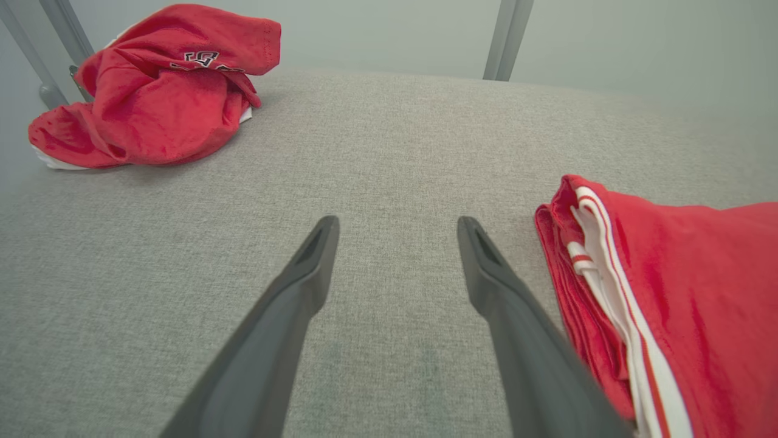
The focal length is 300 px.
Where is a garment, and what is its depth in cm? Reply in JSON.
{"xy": [166, 81], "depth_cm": 21.6}
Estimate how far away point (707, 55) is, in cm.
62.5
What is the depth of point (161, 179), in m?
0.22
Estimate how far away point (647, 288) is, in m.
0.15
